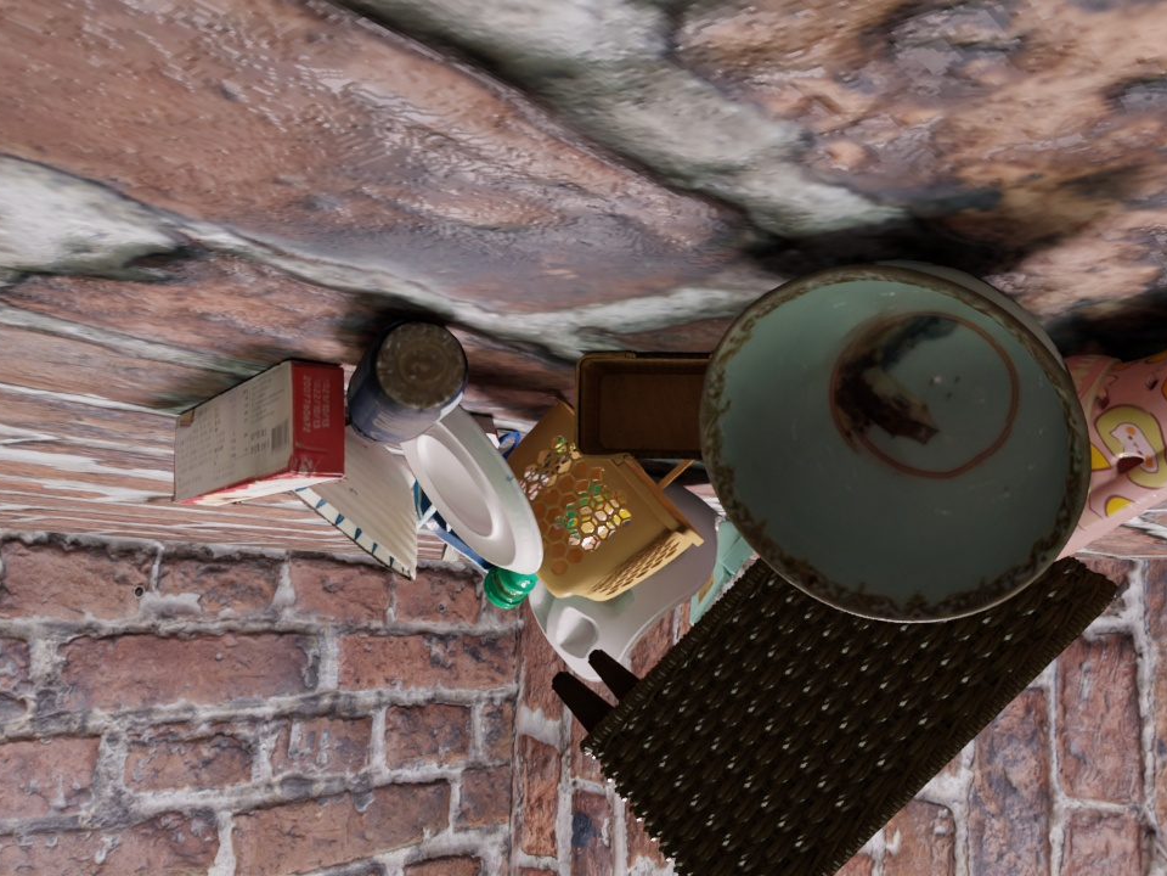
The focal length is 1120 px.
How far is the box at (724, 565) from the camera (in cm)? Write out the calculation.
Opposite edges: (728, 520), (690, 624)
Physical size across the line of sight ≈ 12.0 cm
Size in pixels = sqrt((728 - 690)^2 + (624 - 520)^2) = 111 px
Depth = focal length * physical size / size in pixels = 1120 * 12.0 / 111 = 121.1 cm
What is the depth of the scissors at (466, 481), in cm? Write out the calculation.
Opposite edges: (422, 435), (493, 534)
Physical size across the line of sight ≈ 10.5 cm
Size in pixels = sqrt((493 - 422)^2 + (534 - 435)^2) = 122 px
Depth = focal length * physical size / size in pixels = 1120 * 10.5 / 122 = 96.4 cm
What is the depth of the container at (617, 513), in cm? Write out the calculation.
Opposite edges: (562, 401), (613, 598)
Physical size across the line of sight ≈ 15.2 cm
Size in pixels = sqrt((613 - 562)^2 + (598 - 401)^2) = 203 px
Depth = focal length * physical size / size in pixels = 1120 * 15.2 / 203 = 83.9 cm
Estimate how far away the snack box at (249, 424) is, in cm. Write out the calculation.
Opposite edges: (175, 433), (345, 432)
Physical size across the line of sight ≈ 12.3 cm
Size in pixels = sqrt((345 - 175)^2 + (433 - 432)^2) = 170 px
Depth = focal length * physical size / size in pixels = 1120 * 12.3 / 170 = 81.0 cm
